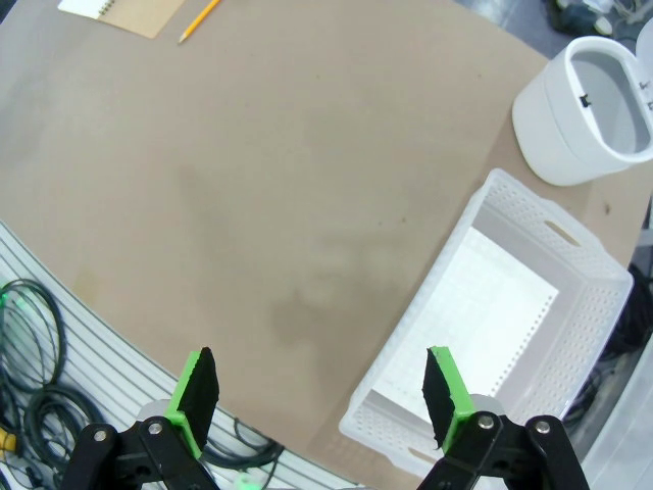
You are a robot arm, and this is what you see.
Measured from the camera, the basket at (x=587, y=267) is 35.9 centimetres away.
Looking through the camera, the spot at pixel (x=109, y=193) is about 41.3 centimetres away.
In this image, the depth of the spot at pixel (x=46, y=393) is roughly 53.3 centimetres.
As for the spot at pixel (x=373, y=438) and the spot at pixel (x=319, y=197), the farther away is the spot at pixel (x=319, y=197).
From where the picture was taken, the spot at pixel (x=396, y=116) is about 39.8 centimetres away.
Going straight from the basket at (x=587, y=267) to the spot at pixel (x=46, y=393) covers 89.8 centimetres.
